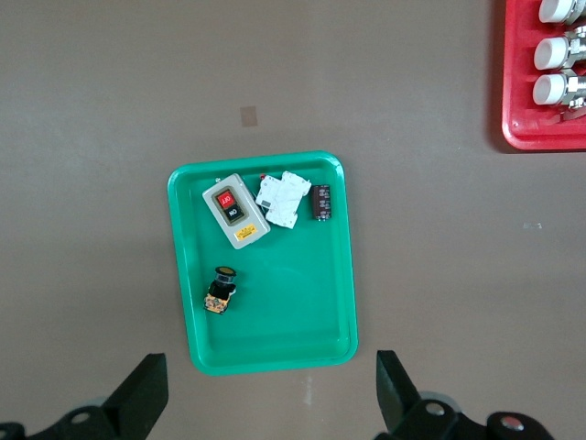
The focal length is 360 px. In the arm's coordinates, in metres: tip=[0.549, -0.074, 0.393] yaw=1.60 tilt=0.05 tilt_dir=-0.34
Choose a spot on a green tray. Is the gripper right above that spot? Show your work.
Green tray: pixel (289, 318)
Going straight down, the gripper lands at: (293, 231)
Error right in the picture ≈ -0.009 m
Error up in the picture ≈ -0.142 m
Picture right, in the arm's axes = (cos(yaw), sin(yaw)) = (cos(1.60), sin(1.60)) = (-0.029, 1.000)
Picture up, in the arm's axes = (-sin(yaw), cos(yaw)) = (-1.000, -0.029)
Move = error right × picture right + error up × picture up = -0.009 × (-0.029, 1.000) + (-0.142) × (-1.000, -0.029) = (0.142, -0.005) m
Target = tip + move = (0.549, -0.074) + (0.142, -0.005) = (0.691, -0.079) m
Length of the move = √(0.142² + (-0.005)²) = 0.142 m
Lined up (within 0.02 m)? 0.142 ≥ 0.02, so no
